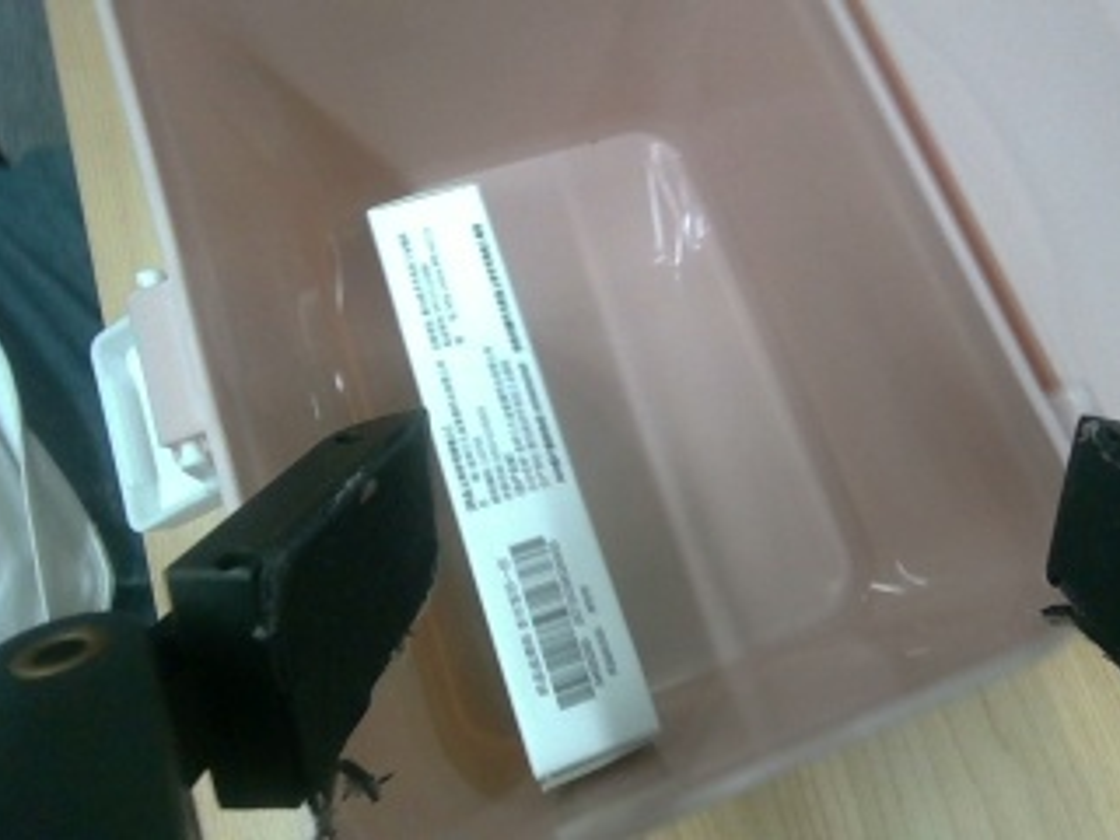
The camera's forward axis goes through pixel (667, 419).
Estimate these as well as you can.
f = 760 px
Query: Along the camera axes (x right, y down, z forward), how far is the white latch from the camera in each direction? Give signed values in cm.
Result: (-11.3, 0.5, 16.1)
